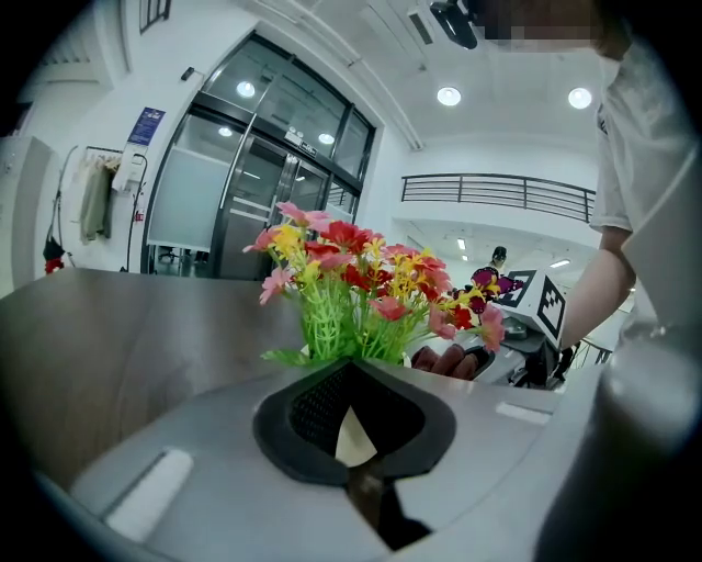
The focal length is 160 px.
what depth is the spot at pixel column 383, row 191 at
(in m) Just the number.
3.767
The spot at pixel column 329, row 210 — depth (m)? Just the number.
3.178
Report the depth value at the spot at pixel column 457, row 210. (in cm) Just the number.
335.0
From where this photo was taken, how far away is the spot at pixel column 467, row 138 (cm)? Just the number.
316.8
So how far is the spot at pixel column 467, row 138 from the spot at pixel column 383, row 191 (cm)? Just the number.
297.9
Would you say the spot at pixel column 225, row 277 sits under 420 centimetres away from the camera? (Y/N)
Y
